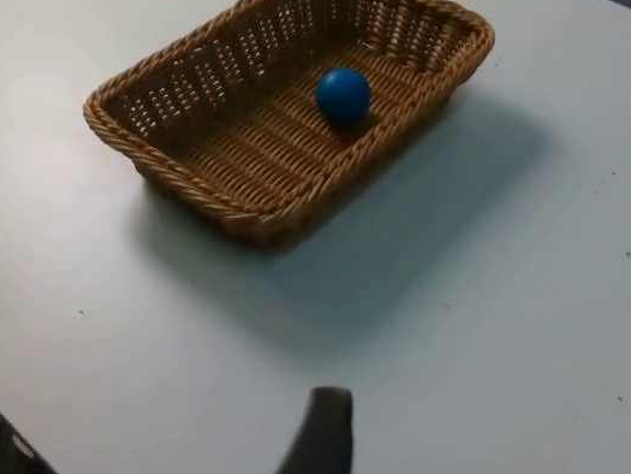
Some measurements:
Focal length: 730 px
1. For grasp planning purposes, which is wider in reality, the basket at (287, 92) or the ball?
The basket
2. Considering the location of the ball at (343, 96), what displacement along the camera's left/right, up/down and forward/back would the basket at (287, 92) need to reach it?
Right 1.8 inches, down 0.6 inches, back 2.3 inches
